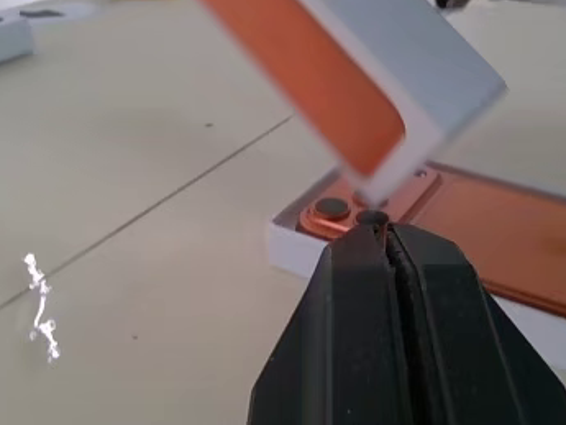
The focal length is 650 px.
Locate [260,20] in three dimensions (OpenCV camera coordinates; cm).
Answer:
(-0.7, -5.7, 19.1)

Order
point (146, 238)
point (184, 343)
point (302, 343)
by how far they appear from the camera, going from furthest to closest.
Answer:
1. point (146, 238)
2. point (184, 343)
3. point (302, 343)

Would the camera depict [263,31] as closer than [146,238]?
Yes

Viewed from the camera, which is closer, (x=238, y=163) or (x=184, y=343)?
(x=184, y=343)

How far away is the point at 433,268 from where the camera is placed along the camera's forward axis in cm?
7.5

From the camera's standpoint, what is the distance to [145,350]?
23.9cm

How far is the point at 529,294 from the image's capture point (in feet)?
0.737

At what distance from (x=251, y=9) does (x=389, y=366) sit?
0.149 meters

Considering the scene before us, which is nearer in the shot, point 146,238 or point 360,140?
point 360,140

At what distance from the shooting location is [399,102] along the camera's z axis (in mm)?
169

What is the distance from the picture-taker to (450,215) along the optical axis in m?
0.272

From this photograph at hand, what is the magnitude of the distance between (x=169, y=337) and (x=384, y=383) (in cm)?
19.2

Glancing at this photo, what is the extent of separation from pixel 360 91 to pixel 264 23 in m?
0.037

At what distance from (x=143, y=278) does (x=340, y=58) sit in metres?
0.146

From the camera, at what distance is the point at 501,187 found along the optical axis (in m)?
0.290

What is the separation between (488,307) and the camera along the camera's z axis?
0.230 feet

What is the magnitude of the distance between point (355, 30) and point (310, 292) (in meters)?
0.109

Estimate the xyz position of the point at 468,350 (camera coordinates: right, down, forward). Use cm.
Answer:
(1.9, 1.4, 6.4)

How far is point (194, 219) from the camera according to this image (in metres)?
0.319

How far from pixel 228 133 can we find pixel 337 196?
13.6 cm

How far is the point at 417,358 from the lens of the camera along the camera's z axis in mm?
65

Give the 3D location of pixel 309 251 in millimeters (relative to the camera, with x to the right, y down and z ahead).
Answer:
(11, 16, 266)

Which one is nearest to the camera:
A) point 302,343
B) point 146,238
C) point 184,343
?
point 302,343
